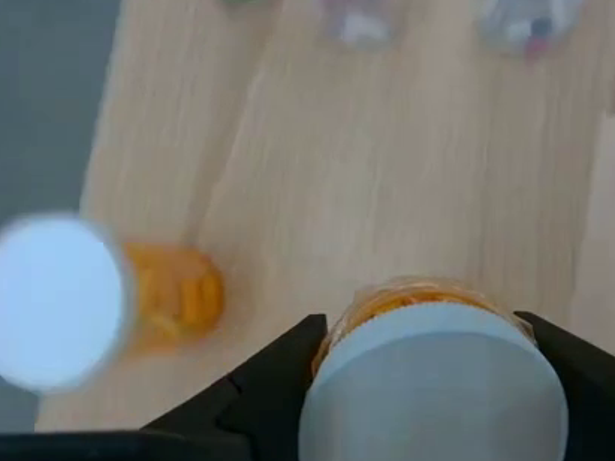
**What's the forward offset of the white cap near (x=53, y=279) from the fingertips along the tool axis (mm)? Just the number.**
19

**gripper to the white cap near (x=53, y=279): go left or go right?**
left

